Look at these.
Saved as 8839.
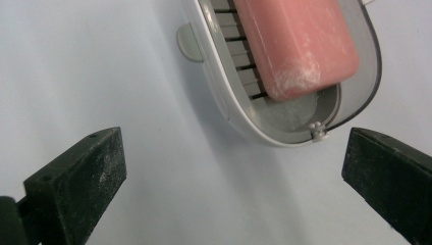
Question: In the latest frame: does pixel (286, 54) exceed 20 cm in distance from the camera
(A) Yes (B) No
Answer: B

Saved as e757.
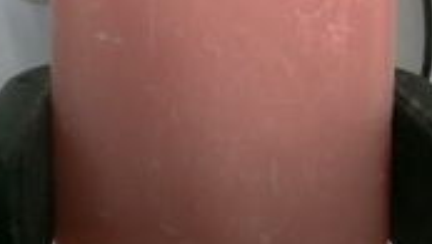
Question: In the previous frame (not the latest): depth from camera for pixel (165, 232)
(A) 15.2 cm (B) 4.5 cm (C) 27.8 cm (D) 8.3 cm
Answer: A

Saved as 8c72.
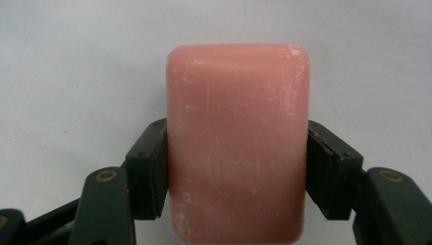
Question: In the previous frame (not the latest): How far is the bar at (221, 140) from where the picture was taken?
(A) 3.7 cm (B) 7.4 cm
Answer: B

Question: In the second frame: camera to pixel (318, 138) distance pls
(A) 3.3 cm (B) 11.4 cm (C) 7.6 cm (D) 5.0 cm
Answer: C

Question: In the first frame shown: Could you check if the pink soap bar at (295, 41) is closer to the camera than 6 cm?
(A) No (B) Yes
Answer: A

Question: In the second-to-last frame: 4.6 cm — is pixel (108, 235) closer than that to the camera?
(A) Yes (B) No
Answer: B

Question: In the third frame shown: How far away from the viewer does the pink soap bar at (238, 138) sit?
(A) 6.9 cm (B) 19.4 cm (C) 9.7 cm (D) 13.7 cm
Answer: A

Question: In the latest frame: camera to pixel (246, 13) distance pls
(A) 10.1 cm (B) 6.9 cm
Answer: A

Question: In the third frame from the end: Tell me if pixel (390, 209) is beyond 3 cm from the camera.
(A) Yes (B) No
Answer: A

